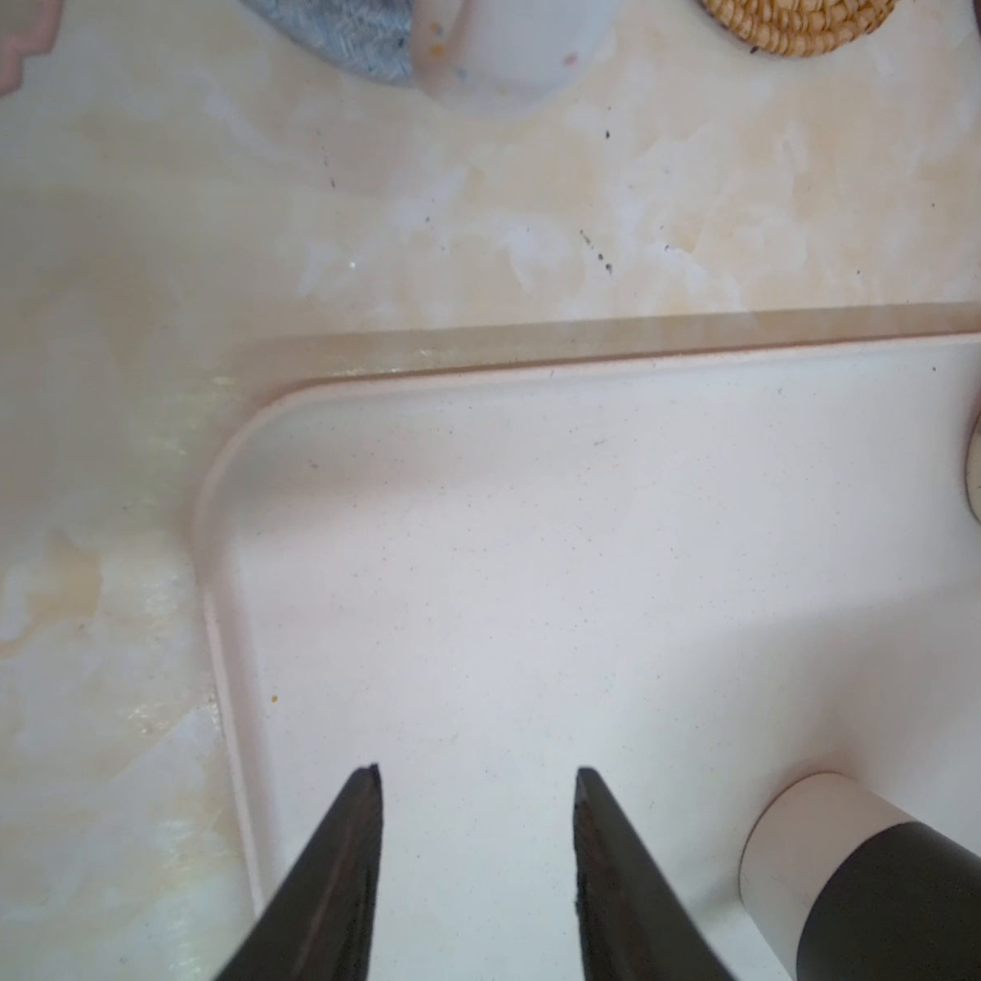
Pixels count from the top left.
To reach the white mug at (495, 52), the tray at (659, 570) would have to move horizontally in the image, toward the left.
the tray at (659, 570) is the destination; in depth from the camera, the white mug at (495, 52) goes farther
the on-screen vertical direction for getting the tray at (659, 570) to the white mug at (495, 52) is up
